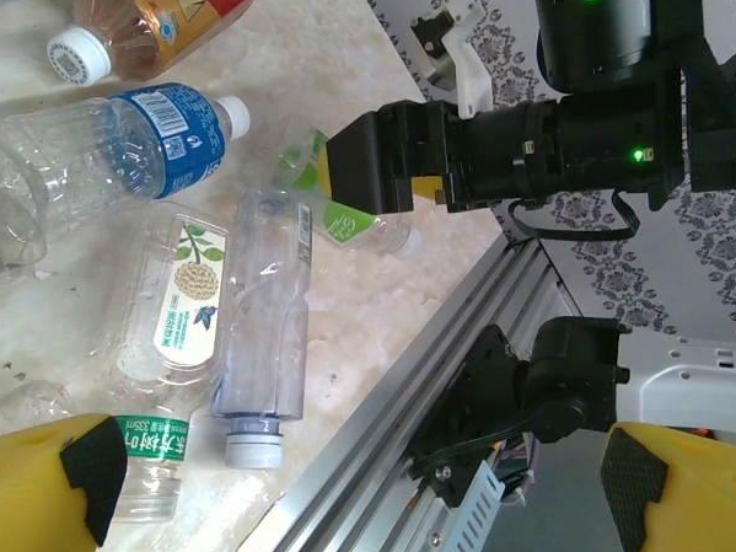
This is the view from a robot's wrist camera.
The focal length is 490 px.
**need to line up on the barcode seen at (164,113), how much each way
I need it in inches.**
4.5 to the left, then 1.2 up

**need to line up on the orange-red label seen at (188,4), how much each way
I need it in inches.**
4.6 to the left, then 3.5 up

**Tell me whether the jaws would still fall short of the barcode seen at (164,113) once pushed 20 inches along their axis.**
No

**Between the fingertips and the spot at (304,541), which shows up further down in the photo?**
The spot at (304,541)

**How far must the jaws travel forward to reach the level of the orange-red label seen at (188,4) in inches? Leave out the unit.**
11.4

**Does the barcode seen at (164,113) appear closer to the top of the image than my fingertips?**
Yes

